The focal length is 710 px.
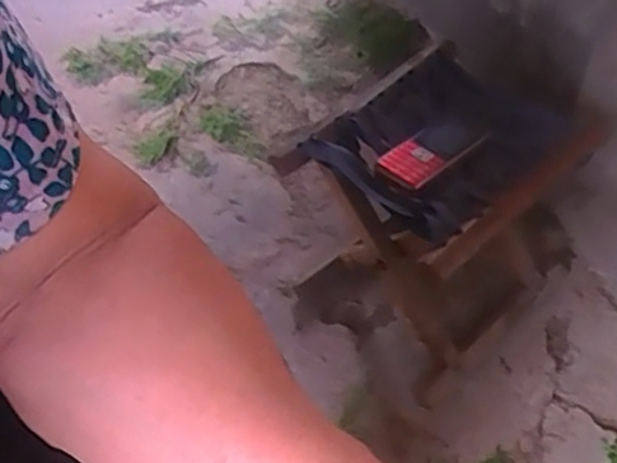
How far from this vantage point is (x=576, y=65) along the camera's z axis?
35.52 inches

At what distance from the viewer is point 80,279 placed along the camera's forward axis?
274mm

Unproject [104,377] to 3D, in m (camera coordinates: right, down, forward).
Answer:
(-0.071, 0.051, 0.253)

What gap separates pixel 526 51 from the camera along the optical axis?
0.985 metres

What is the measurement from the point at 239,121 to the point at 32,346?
2.866 ft

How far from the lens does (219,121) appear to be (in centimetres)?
111.4

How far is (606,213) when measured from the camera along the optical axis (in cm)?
88.0

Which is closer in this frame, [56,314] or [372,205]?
[56,314]

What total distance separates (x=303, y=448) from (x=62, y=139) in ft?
0.457

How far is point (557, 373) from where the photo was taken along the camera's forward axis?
0.808 meters

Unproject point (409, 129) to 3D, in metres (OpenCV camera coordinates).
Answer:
(0.103, -0.105, 0.728)

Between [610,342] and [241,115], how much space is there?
0.637m

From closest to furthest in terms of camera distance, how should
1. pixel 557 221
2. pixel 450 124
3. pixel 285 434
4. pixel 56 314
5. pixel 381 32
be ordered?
pixel 285 434 → pixel 56 314 → pixel 450 124 → pixel 557 221 → pixel 381 32

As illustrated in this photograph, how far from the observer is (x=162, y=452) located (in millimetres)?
244

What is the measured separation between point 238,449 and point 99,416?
53mm

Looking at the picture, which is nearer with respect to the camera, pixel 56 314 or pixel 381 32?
pixel 56 314

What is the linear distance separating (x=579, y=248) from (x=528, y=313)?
13.8 cm

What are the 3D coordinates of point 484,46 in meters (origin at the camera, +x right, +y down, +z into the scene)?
(0.268, -0.283, 1.076)

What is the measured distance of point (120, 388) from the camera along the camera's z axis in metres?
0.251

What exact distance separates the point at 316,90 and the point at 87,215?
0.918 meters

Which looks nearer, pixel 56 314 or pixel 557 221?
pixel 56 314

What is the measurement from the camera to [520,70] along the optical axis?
39.21 inches

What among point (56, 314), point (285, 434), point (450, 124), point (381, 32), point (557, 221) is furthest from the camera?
point (381, 32)
